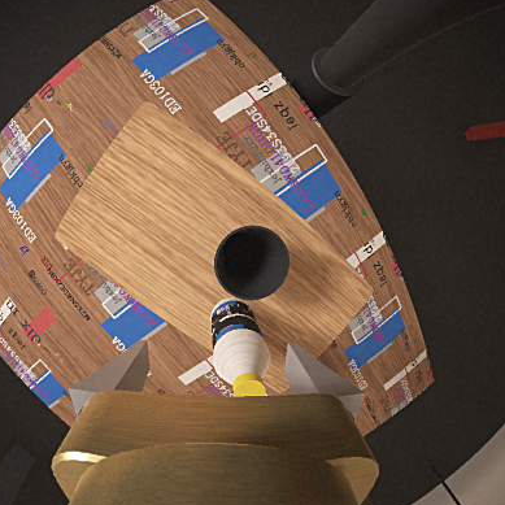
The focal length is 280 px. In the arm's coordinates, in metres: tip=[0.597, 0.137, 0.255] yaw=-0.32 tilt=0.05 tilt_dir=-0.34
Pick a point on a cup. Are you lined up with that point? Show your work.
Cup: at (252, 262)
Where the gripper would land: (209, 257)
Error right in the picture ~ 0.062 m
Error up in the picture ~ -0.006 m
Picture right, in the arm's axes = (cos(yaw), sin(yaw)) = (cos(-0.32), sin(-0.32)) = (0.949, -0.315)
Picture up, in the arm's axes = (-sin(yaw), cos(yaw)) = (0.315, 0.949)
Move = error right * picture right + error up * picture up = 0.062 * (0.949, -0.315) + (-0.006) * (0.315, 0.949) = (0.057, -0.025) m
New position = tip + move = (0.597, 0.137) + (0.057, -0.025) = (0.654, 0.112) m
Distance to move = sqrt(0.057**2 + (-0.025)**2) = 0.062 m
Lined up (within 0.02 m)? 0.062 >= 0.02, so no
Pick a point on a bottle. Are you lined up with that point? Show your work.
Bottle: at (239, 347)
Where the gripper would land: (209, 257)
Error right in the picture ~ 0.029 m
Error up in the picture ~ -0.066 m
Picture right, in the arm's axes = (cos(yaw), sin(yaw)) = (cos(-0.32), sin(-0.32)) = (0.949, -0.315)
Picture up, in the arm's axes = (-sin(yaw), cos(yaw)) = (0.315, 0.949)
Move = error right * picture right + error up * picture up = 0.029 * (0.949, -0.315) + (-0.066) * (0.315, 0.949) = (0.007, -0.072) m
New position = tip + move = (0.597, 0.137) + (0.007, -0.072) = (0.604, 0.065) m
Distance to move = sqrt(0.007**2 + (-0.072)**2) = 0.072 m
Lined up (within 0.02 m)? 0.072 >= 0.02, so no
